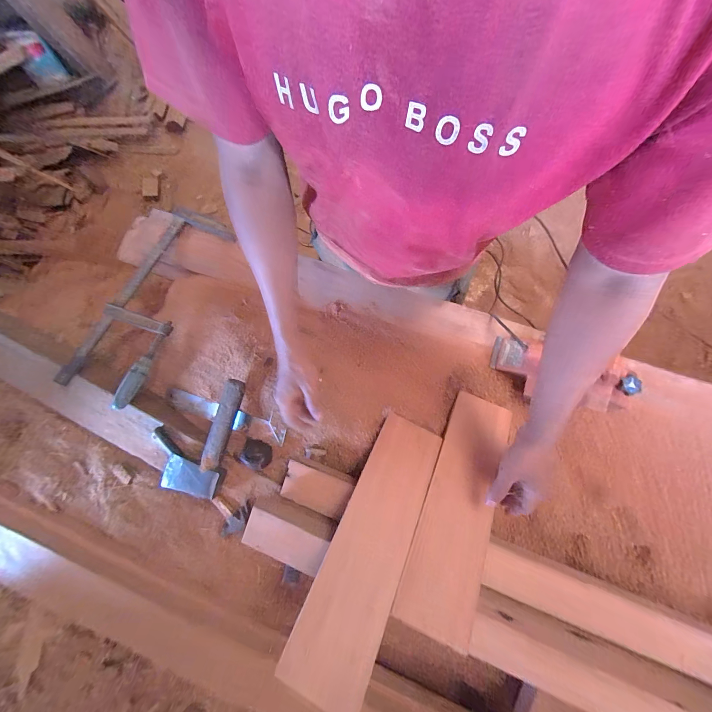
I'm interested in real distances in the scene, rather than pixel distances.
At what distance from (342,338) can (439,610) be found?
1.684 feet

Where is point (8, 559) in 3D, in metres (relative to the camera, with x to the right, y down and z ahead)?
(-0.723, 0.424, 0.623)

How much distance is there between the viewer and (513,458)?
0.44 meters

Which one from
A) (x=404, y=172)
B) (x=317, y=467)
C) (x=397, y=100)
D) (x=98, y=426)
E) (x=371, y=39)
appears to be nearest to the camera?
(x=371, y=39)

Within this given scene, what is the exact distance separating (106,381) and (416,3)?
91.7 cm

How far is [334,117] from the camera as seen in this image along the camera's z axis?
0.20 meters

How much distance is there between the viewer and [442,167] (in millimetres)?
216

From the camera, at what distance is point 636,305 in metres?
0.31

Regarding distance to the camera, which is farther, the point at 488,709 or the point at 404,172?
the point at 488,709

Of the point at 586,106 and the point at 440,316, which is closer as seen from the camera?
the point at 586,106

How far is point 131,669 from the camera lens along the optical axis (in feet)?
1.93

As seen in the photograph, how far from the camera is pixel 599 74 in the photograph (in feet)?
0.50

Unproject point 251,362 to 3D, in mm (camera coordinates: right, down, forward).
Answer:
(-226, 15, 649)

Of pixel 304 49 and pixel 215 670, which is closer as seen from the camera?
pixel 304 49

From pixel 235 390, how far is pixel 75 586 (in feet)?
1.76

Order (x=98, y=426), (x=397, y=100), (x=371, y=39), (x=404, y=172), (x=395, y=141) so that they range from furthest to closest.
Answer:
(x=98, y=426)
(x=404, y=172)
(x=395, y=141)
(x=397, y=100)
(x=371, y=39)

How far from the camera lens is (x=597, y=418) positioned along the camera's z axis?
65.2 centimetres

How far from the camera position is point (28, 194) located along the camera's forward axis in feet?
5.83

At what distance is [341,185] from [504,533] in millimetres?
649

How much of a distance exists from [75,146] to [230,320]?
224.0cm

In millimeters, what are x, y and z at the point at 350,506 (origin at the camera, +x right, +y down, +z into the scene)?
(-10, 248, 494)

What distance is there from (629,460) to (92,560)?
115.7 centimetres

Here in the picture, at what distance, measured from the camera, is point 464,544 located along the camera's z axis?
18.52 inches
